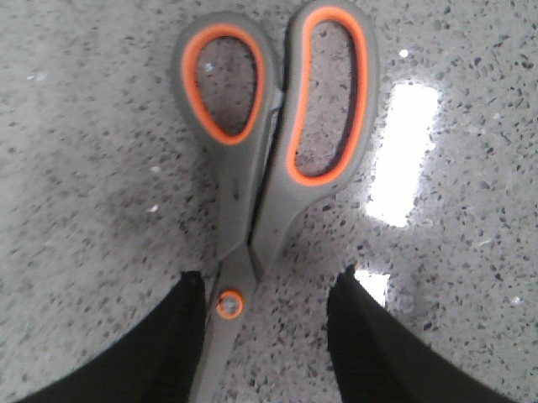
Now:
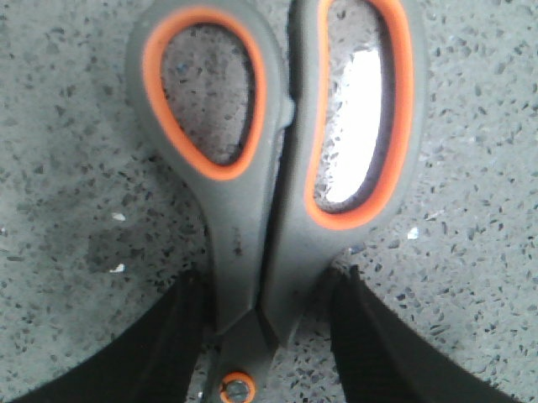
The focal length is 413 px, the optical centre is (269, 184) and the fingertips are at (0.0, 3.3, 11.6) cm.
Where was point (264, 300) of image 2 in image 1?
[252, 236]
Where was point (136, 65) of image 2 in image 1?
[177, 62]
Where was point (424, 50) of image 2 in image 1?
[377, 59]
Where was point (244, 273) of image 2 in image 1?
[239, 213]
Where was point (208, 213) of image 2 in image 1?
[218, 170]
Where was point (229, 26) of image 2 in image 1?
[242, 38]
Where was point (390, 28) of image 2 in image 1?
[355, 43]
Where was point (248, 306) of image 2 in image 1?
[241, 240]
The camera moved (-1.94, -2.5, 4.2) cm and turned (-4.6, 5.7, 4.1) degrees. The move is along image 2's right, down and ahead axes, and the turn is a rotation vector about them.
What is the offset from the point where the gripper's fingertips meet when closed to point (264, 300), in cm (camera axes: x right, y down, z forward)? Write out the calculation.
Same point in image 1: (252, 236)
Lens distortion: small
Corrected for the turn = (252, 236) rotated by (4.6, -5.7, -4.1) degrees = (213, 205)
Disparity in y = 205 - 300 = -95 px
Pixels from centre = 205 - 184 = 21 px
Depth = (focal length * move down - pixels from centre * move ahead) / disparity = (413 * (-2.5) - 21 * 4.2) / (-95) = (-1032.5 - 88.2) / (-95) = -1120.7 / (-95) = 11.8 cm
Right of the camera = (x - centre x) * depth / focal length = (264 - 269) * 11.8 / 413 = -0.1 cm
Down from the camera = (y - centre y) * depth / focal length = (300 - 184) * 11.8 / 413 = 3.3 cm
Offset = (right, down, depth) - fingertips = (-0.1, 3.3, 11.8) - (0.0, 3.3, 11.6) = (-0.1, 0.0, 0.2) cm
Between the fingers? yes
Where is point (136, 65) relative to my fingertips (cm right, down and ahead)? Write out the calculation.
Same point in image 1: (177, 62)
Lens distortion: small
Corrected for the turn = (177, 62) rotated by (4.6, -5.7, -4.1) degrees = (119, 30)
Disparity in y = 30 - 65 = -35 px
Pixels from centre = 30 - 184 = -154 px
Depth = (focal length * move down - pixels from centre * move ahead) / disparity = (413 * (-2.5) - (-154) * 4.2) / (-35) = (-1032.5 - (-646.8)) / (-35) = -385.7 / (-35) = 11.0 cm
Right of the camera = (x - centre x) * depth / focal length = (136 - 269) * 11.0 / 413 = -3.5 cm
Down from the camera = (y - centre y) * depth / focal length = (65 - 184) * 11.0 / 413 = -3.2 cm
Offset = (right, down, depth) - fingertips = (-3.5, -3.2, 11.0) - (0.0, 3.3, 11.6) = (-3.5, -6.5, -0.6) cm
Between the fingers? no
